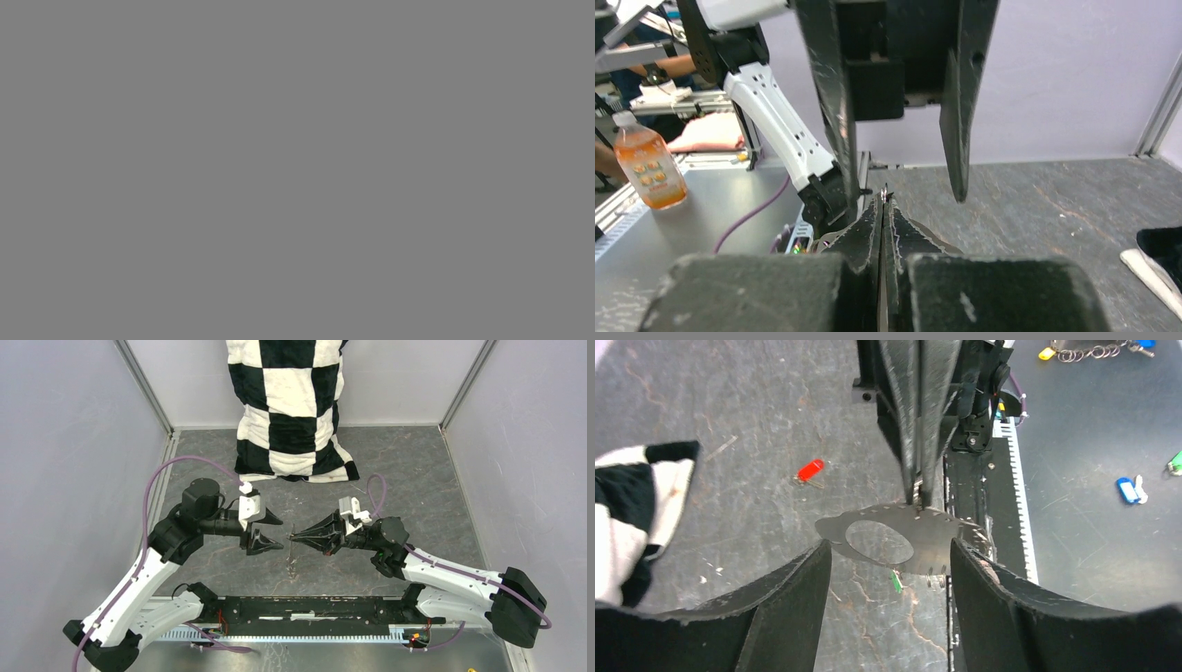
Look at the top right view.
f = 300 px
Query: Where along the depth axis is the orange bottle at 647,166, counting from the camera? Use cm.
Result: 57 cm
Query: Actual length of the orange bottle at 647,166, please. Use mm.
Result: 181 mm
